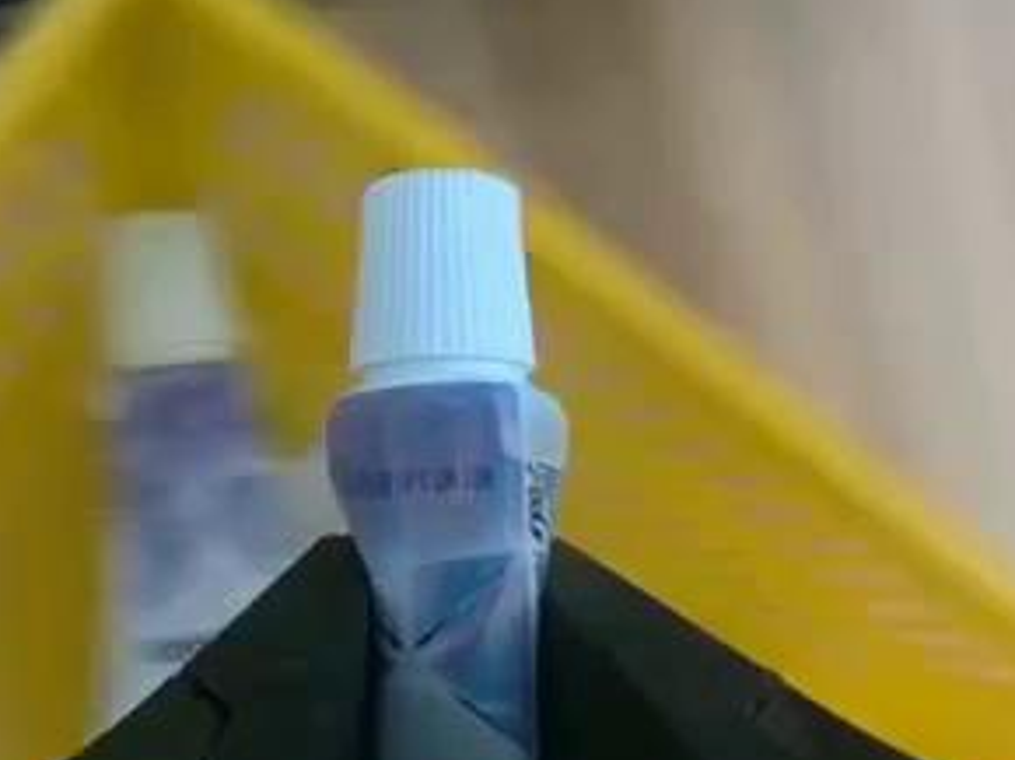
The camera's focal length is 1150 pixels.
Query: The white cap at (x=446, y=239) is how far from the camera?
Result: Estimated at 10 centimeters.
